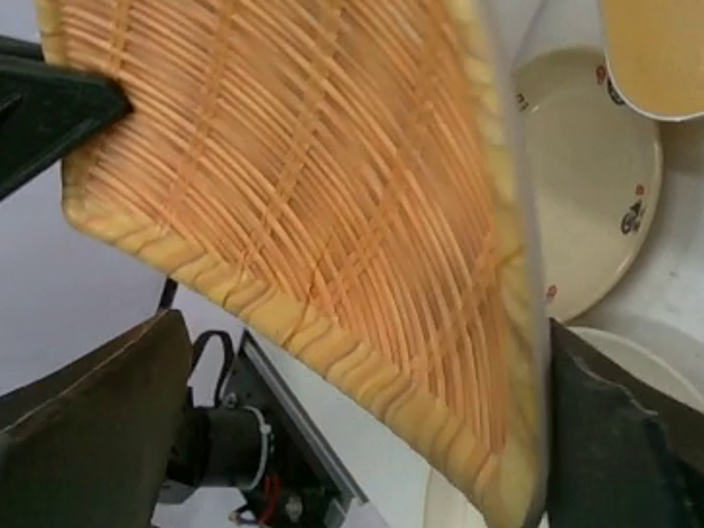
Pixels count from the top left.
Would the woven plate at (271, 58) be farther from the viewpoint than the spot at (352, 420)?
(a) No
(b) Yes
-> a
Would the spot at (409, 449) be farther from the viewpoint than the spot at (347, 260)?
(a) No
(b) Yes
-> b
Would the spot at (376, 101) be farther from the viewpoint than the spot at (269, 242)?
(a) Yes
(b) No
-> b
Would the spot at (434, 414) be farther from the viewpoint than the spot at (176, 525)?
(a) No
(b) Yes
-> a
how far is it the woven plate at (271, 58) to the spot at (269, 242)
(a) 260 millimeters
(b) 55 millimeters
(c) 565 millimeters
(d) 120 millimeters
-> b
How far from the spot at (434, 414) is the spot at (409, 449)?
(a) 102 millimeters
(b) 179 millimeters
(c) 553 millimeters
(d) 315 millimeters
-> d
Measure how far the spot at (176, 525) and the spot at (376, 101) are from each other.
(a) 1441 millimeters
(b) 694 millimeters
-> b
